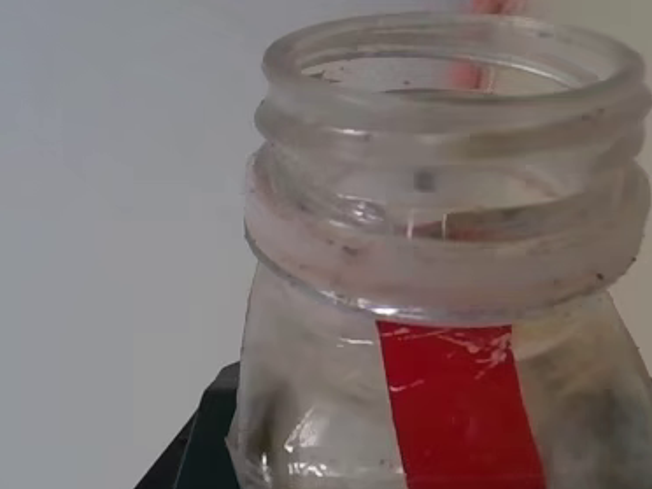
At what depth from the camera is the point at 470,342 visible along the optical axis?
62mm

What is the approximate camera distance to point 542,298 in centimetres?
6.3

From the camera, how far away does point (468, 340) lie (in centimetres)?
6.2

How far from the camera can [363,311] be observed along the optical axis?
0.064 meters

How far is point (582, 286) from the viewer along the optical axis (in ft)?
0.210

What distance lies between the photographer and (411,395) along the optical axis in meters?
0.061
